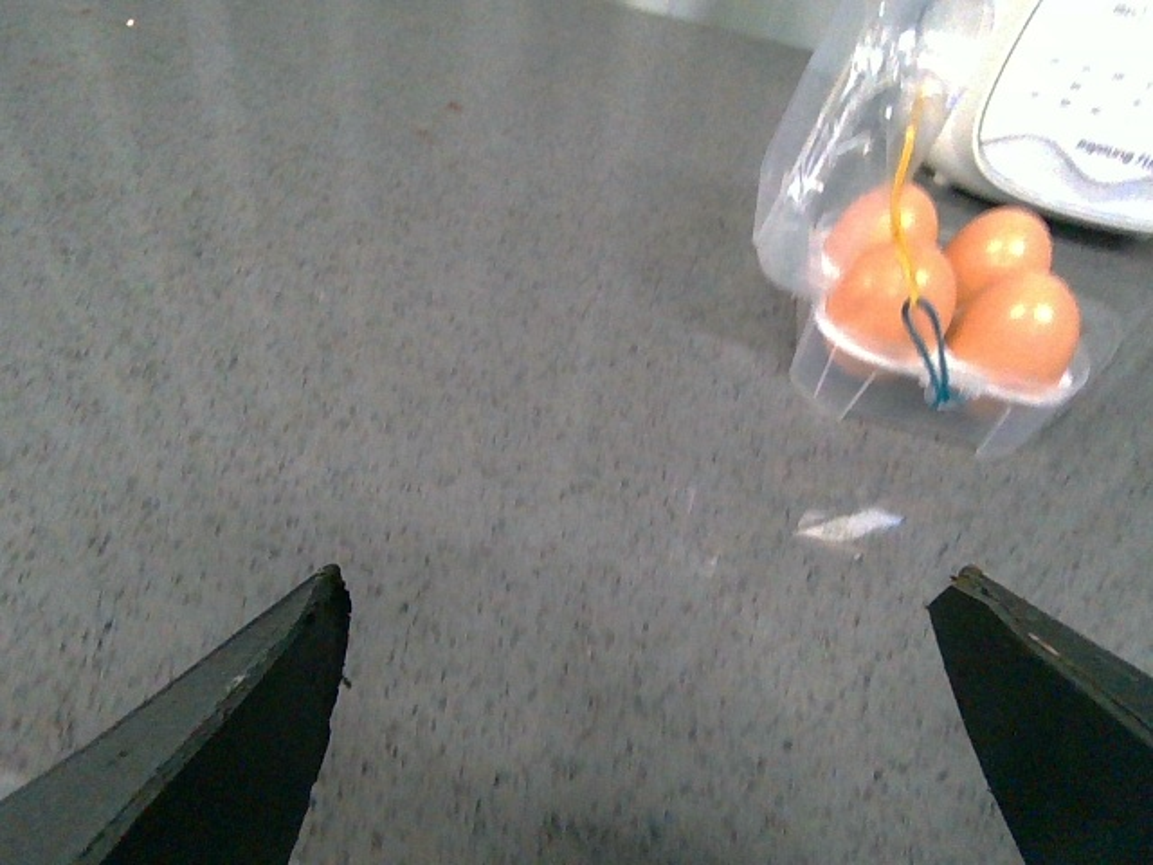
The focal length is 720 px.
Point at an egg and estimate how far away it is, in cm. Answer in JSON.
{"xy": [1018, 325], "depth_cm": 24.4}
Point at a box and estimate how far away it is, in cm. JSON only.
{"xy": [865, 382], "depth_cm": 26.0}
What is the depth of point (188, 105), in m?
0.381
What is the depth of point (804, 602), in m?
0.212
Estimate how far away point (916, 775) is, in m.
0.180
